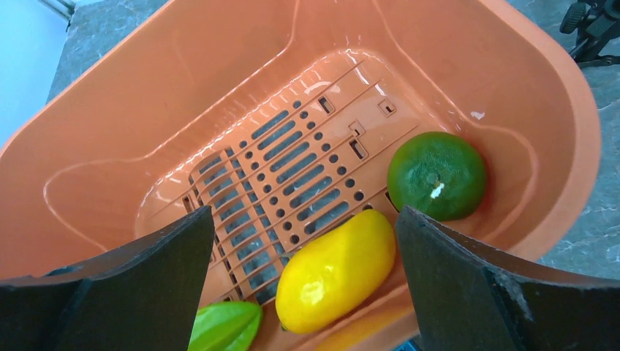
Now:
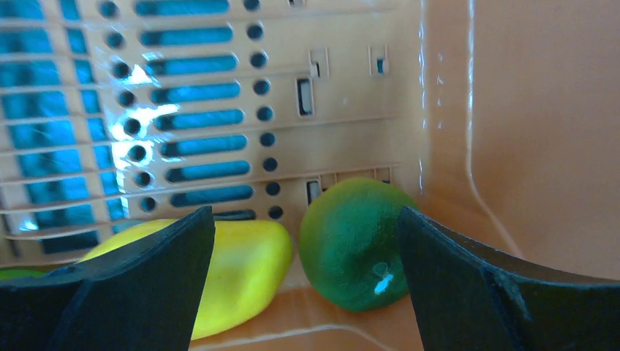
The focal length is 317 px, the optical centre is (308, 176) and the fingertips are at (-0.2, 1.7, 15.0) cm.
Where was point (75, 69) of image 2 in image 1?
[248, 197]
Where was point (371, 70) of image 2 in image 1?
[385, 114]
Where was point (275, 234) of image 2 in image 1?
[372, 215]
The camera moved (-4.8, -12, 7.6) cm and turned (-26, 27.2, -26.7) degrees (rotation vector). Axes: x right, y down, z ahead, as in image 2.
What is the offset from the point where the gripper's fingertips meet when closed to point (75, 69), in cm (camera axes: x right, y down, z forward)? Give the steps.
Match in image 1: (248, 197)
Lens distortion: small
Without the rotation = (248, 197) rotated by (26, -27.2, 26.7) degrees = (83, -53)
Shift in y = -53 - 69 = -122 px
Pixels from centre = -53 - 176 = -229 px
Depth = (focal length * move down - pixels from centre * move ahead) / shift = (317 * (-12) - (-229) * 7.6) / (-122) = (-3804 - (-1740.4)) / (-122) = -2063.6 / (-122) = 16.9 cm
Right of the camera ~ -12.6 cm
Down from the camera ~ -5.8 cm
Offset = (right, down, depth) - fingertips = (-12.6, -5.8, 16.9) - (-0.2, 1.7, 15.0) = (-12.4, -7.5, 1.9) cm
Between the fingers? no
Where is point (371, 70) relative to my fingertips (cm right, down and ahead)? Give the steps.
Match in image 1: (385, 114)
Lens distortion: small
Without the rotation = (385, 114) rotated by (26, -27.2, 26.7) degrees = (296, -41)
Shift in y = -41 - 70 = -111 px
Pixels from centre = -41 - 176 = -217 px
Depth = (focal length * move down - pixels from centre * move ahead) / shift = (317 * (-12) - (-217) * 7.6) / (-111) = (-3804 - (-1649.2)) / (-111) = -2154.8 / (-111) = 19.4 cm
Right of the camera = (x - centre x) * depth / focal length = (371 - 308) * 19.4 / 317 = 3.9 cm
Down from the camera = (y - centre y) * depth / focal length = (70 - 176) * 19.4 / 317 = -6.5 cm
Offset = (right, down, depth) - fingertips = (3.9, -6.5, 19.4) - (-0.2, 1.7, 15.0) = (4.1, -8.2, 4.4) cm
Between the fingers? no
